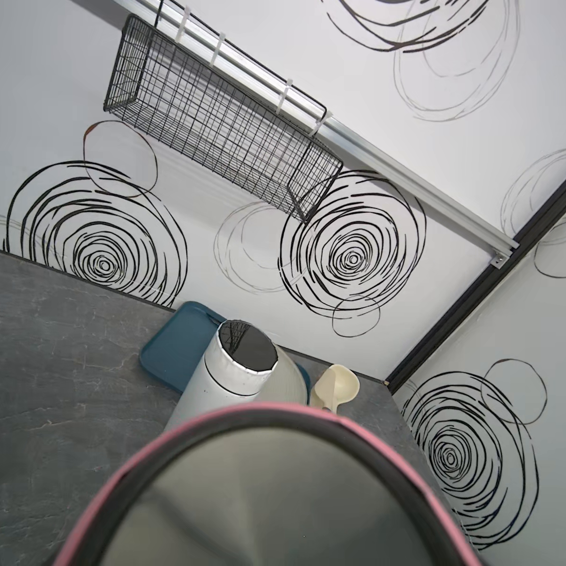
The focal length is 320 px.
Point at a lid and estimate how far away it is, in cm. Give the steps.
Pixel: (245, 343)
Endpoints: (219, 328), (275, 362)
Apparent span = sqrt((275 - 219)^2 + (362 - 328)^2) = 66 px
Actual span ≈ 6.0 cm
Distance = focal length * actual span / apparent span = 320 * 6.0 / 66 = 29.1 cm
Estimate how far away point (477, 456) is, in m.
0.65
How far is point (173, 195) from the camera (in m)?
0.58
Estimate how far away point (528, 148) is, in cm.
59.4
